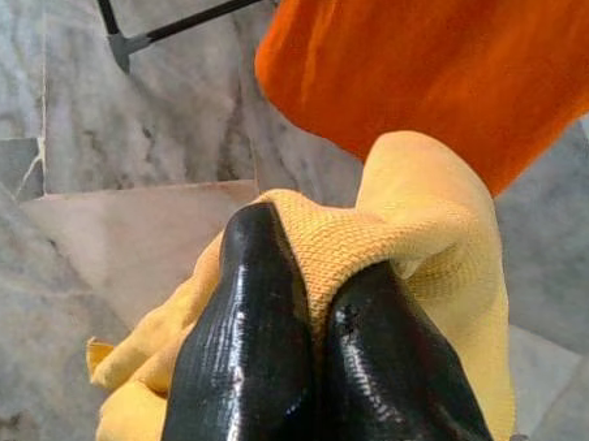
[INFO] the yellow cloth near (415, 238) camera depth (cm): 8.0
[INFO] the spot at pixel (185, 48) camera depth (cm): 85.3
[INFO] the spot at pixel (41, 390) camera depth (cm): 65.0
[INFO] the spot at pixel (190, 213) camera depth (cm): 76.6
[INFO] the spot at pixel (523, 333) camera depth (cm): 84.3
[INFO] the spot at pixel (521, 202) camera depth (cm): 91.3
